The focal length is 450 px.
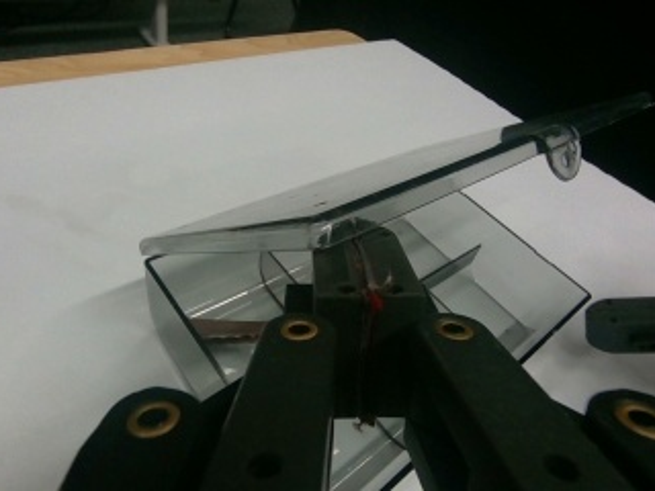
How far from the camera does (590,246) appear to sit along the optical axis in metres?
0.346

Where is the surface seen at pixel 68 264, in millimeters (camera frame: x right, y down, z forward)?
(-132, 10, 220)

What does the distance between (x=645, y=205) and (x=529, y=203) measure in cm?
13.5

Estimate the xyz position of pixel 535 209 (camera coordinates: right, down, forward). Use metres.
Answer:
(0.166, -0.029, 0.363)

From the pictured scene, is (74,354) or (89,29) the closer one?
(74,354)

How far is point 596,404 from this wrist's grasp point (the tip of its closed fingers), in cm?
6.4

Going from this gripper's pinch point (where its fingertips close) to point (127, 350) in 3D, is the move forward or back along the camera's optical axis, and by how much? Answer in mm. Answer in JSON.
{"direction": "forward", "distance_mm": 84}

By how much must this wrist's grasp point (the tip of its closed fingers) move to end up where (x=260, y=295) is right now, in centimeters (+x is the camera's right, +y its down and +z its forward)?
(-4.0, 1.9, 12.0)

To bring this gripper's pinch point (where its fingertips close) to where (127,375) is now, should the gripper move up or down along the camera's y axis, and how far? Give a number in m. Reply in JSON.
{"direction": "down", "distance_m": 0.049}

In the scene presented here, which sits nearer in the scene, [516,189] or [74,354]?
[74,354]

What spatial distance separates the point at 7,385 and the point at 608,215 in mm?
432

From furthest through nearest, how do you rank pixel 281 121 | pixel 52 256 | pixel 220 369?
1. pixel 281 121
2. pixel 52 256
3. pixel 220 369

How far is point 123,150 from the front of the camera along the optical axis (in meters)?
0.290

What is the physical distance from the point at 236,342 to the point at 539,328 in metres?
0.176

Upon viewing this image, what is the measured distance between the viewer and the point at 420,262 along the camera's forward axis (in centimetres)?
28.4

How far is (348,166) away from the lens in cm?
34.0

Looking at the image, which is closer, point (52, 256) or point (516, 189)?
point (52, 256)

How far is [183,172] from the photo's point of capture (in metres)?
0.289

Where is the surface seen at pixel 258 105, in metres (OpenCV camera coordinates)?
(-0.058, -0.118, 0.372)

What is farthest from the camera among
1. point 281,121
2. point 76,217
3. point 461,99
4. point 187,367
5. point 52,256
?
point 461,99

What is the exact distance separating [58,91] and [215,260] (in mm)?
215

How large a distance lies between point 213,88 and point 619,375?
355 millimetres

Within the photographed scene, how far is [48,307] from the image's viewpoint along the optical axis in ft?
0.660

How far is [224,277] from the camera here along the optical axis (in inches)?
8.96

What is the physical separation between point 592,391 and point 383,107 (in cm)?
29.0

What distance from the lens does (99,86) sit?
1.097 feet

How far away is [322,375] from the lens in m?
0.062
